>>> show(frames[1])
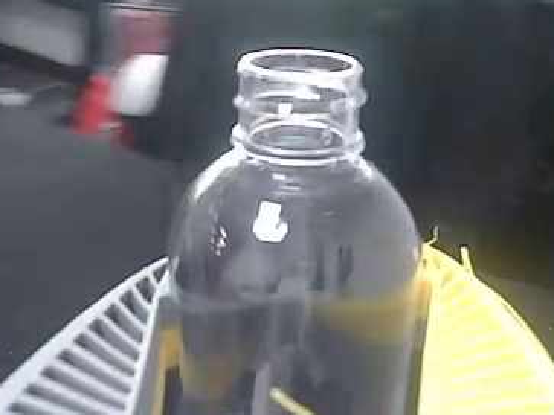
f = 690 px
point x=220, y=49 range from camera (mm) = 678
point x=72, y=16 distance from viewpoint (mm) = 2410
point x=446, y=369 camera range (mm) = 99
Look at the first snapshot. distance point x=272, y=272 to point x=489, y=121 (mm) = 562
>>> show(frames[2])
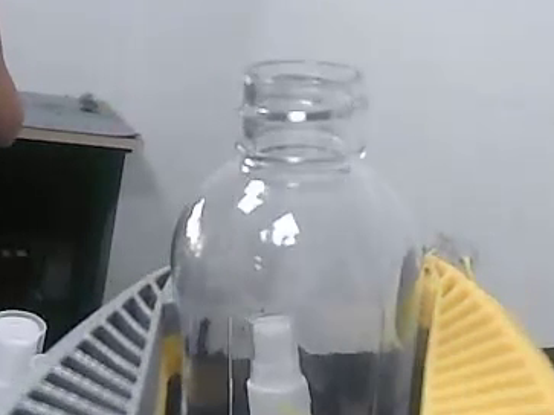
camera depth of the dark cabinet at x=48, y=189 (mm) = 1871
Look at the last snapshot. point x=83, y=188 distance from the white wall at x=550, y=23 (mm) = 1339
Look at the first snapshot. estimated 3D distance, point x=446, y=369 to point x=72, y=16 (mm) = 2526
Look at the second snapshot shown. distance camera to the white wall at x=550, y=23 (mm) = 888
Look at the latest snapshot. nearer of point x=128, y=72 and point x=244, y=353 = point x=244, y=353
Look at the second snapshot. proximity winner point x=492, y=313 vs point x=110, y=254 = point x=492, y=313
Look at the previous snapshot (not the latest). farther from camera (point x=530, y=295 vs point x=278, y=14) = point x=278, y=14
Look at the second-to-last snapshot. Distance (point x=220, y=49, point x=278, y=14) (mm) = 78
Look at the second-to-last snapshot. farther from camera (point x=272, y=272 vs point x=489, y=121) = point x=489, y=121
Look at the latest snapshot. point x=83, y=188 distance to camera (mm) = 1880
